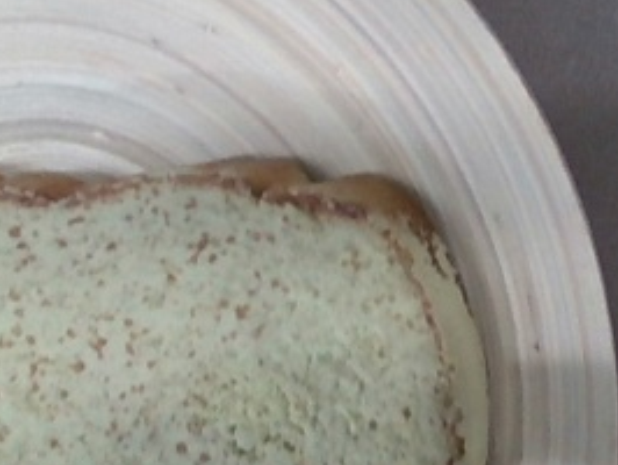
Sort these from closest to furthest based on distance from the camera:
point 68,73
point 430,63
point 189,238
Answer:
1. point 430,63
2. point 189,238
3. point 68,73

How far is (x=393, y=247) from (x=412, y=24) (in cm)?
4.7

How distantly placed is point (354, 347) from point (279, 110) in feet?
0.193

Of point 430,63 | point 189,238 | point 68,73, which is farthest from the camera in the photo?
point 68,73

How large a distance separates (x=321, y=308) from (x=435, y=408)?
3.3 cm

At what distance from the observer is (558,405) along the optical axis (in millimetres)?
189

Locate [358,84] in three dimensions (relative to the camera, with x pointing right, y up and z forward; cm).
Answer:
(1.1, 3.3, 20.0)

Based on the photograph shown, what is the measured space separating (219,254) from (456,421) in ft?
0.216

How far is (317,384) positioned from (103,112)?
0.090 m

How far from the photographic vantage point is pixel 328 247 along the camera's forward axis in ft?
0.651

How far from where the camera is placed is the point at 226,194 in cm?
20.7

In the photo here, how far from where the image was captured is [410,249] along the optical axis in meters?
0.193

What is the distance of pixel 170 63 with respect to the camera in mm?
224

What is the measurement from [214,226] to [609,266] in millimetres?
98

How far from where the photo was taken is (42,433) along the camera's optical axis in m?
0.240

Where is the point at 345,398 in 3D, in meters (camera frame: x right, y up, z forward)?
(0.008, -0.037, 0.204)

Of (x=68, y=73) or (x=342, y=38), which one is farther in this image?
(x=68, y=73)

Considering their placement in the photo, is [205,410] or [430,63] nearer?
[430,63]

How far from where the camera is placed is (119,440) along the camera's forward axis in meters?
0.231

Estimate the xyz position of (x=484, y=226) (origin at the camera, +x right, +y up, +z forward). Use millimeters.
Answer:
(38, 1, 190)

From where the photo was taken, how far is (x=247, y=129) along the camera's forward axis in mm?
222

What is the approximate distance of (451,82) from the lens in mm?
185

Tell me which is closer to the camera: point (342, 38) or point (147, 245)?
point (342, 38)
